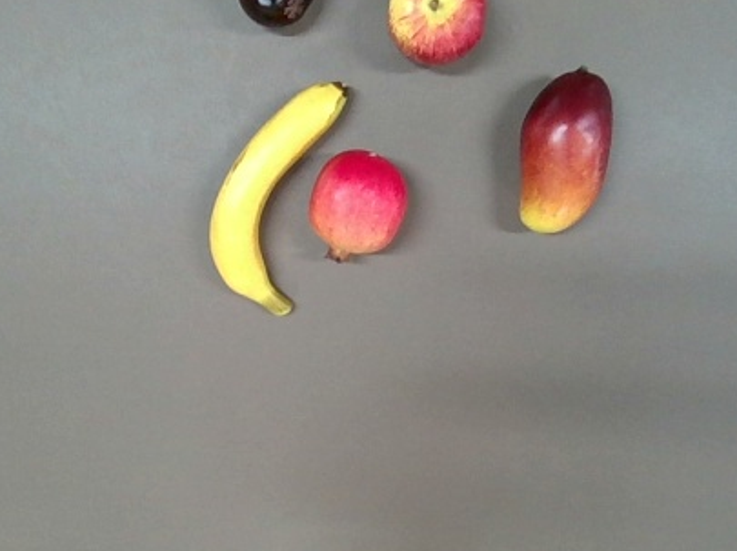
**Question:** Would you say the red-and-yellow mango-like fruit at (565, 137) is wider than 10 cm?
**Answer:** no

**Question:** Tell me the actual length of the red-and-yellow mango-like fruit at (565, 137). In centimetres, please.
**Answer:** 11.4

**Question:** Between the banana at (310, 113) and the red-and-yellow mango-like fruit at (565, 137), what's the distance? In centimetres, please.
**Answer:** 19.1

